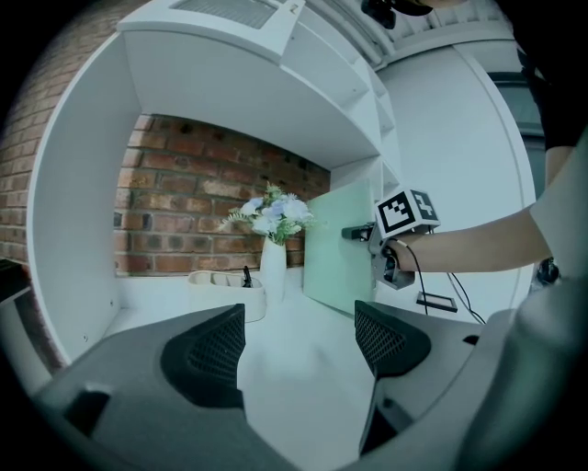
Q: Is the gap between the camera and point (x=302, y=198) smaller than 1 metre? Reply YES or NO.
A: YES
Q: For point (x=420, y=164) and point (x=363, y=137), whose distance to the camera is larger?
A: point (x=420, y=164)
Q: i need the depth for point (x=326, y=290)
A: roughly 0.371 metres
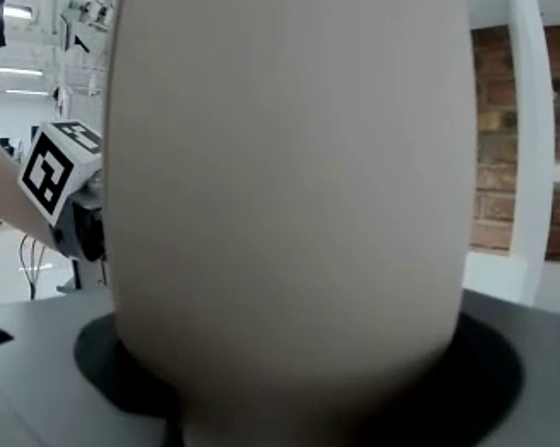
Q: Is the gap between the camera and point (x=473, y=227) smaller than 1 metre? Reply YES or NO.
A: YES
Q: i need the depth for point (x=504, y=139)
A: roughly 0.381 metres
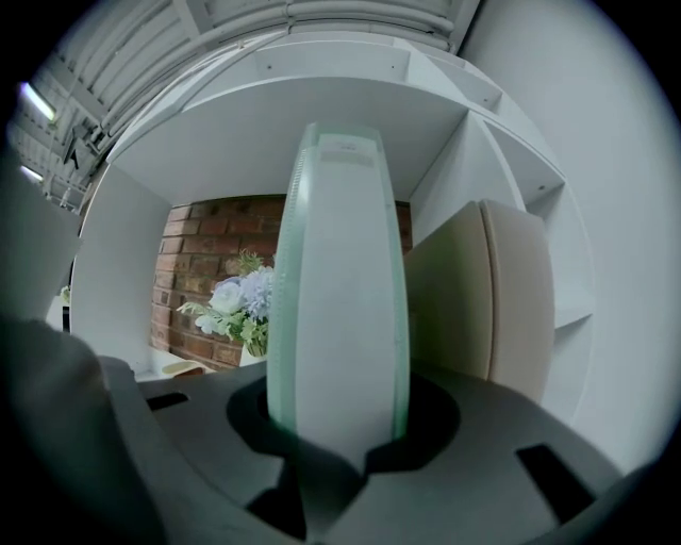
Q: Is the gap between the camera and point (x=235, y=179) smaller than 0.49 metres? Reply YES or NO.
A: YES
Q: i need the depth for point (x=246, y=330)
A: roughly 0.108 metres
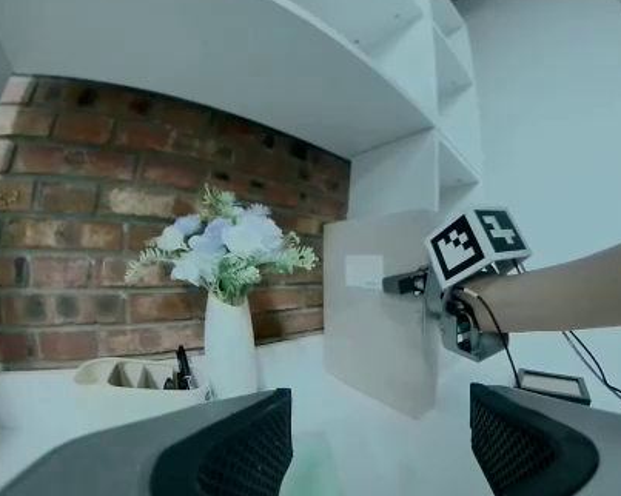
Q: Is the gap between the camera and point (x=441, y=307) smaller than 0.3 metres? Reply YES or NO.
A: YES
Q: i need the depth for point (x=242, y=274)
A: roughly 0.276 metres
